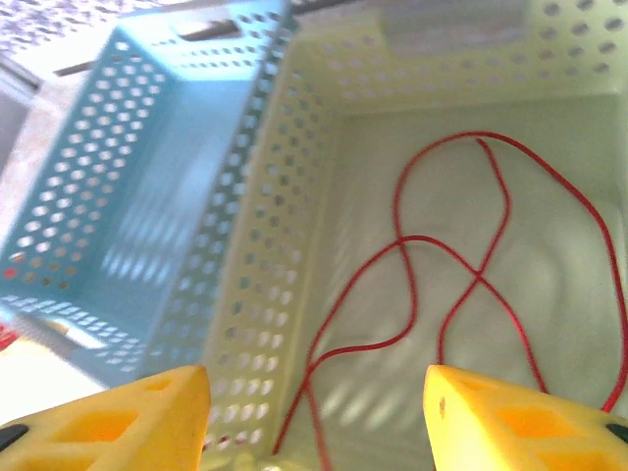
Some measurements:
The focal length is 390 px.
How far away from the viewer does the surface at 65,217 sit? 36.4cm.
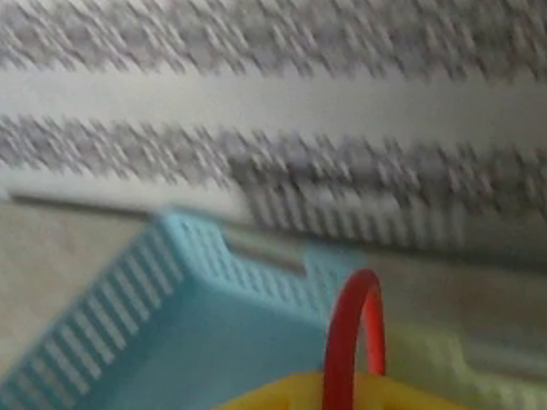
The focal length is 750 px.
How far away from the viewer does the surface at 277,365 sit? 59.4cm.
